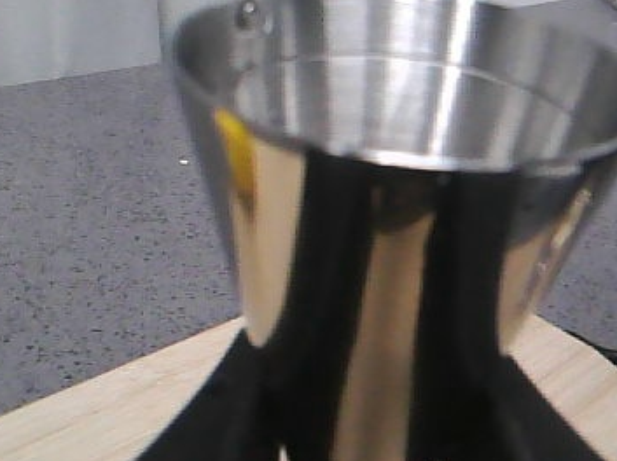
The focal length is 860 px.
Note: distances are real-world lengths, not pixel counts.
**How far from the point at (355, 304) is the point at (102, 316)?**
31.4 cm

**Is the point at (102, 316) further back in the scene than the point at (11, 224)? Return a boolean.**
false

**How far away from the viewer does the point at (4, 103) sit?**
56.8 cm

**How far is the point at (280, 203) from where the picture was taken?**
6.7 cm

